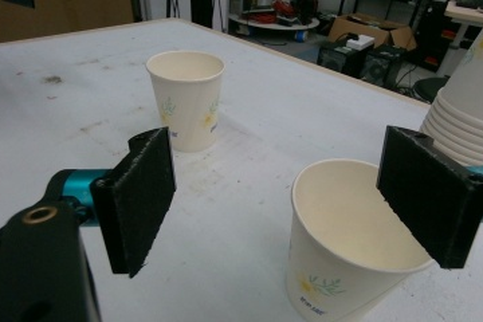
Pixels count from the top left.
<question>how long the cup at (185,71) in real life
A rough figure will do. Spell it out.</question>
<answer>ten centimetres</answer>
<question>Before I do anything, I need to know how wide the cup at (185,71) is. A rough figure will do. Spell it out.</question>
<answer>five centimetres</answer>
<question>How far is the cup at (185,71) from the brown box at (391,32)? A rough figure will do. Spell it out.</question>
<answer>two hundred fifty-one centimetres</answer>
